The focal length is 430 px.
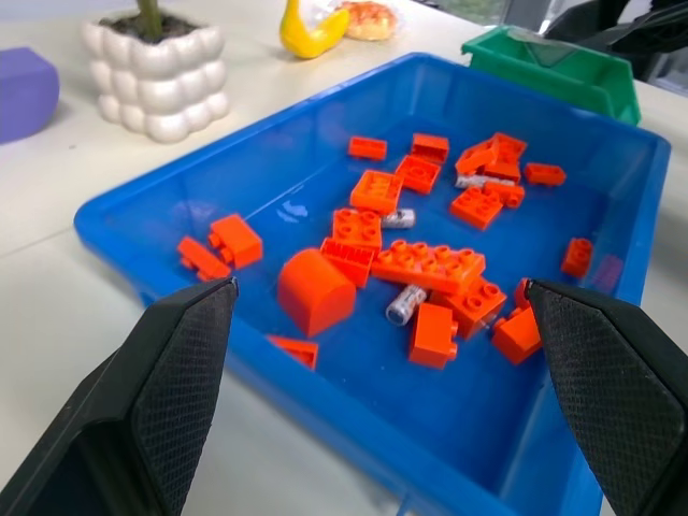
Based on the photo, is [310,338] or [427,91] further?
[427,91]

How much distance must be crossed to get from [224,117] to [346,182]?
143mm

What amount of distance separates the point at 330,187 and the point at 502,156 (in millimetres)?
154

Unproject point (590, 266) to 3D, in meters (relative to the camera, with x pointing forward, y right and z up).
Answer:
(0.275, 0.162, -0.001)

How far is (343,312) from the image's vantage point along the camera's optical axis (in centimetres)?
23.6

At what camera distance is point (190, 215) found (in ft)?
0.79

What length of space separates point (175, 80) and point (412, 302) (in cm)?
25.0

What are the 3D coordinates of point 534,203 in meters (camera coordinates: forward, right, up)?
(0.341, 0.154, 0.049)

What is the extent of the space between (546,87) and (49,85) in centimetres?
41.3

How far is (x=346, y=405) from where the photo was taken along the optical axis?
14.6cm

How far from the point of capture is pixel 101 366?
0.07m

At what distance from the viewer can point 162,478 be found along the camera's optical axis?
0.06 meters

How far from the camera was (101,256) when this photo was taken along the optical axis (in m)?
0.19

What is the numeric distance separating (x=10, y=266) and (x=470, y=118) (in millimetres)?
377

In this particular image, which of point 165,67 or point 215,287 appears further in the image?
point 165,67

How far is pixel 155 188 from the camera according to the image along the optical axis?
0.711 ft

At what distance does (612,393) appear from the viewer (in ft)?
0.23

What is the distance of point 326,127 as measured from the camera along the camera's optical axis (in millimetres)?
319

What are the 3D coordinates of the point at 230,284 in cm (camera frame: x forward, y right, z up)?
(10.2, -2.7, -0.5)

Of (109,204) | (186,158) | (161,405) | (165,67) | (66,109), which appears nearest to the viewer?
(161,405)

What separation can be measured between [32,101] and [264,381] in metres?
0.32

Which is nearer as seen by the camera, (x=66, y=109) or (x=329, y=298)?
(x=329, y=298)

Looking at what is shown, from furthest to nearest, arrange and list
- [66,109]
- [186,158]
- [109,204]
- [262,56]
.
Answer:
[262,56], [66,109], [186,158], [109,204]
